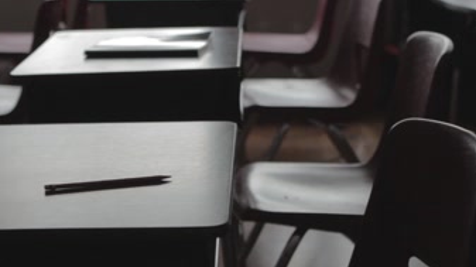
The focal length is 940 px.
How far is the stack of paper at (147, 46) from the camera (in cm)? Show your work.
Opposite edges: (84, 52), (208, 44)
Real size across the view ≈ 30.9 cm
Size in the image = √((208 - 84)² + (52 - 44)²) = 124 px
Distance = focal length · real size / size in the image = 940 · 30.9 / 124 = 234.2 cm
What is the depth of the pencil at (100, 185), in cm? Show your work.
Opposite edges: (44, 190), (170, 178)
Real size across the view ≈ 20.1 cm
Size in the image = √((170 - 44)² + (190 - 178)²) = 127 px
Distance = focal length · real size / size in the image = 940 · 20.1 / 127 = 148.8 cm
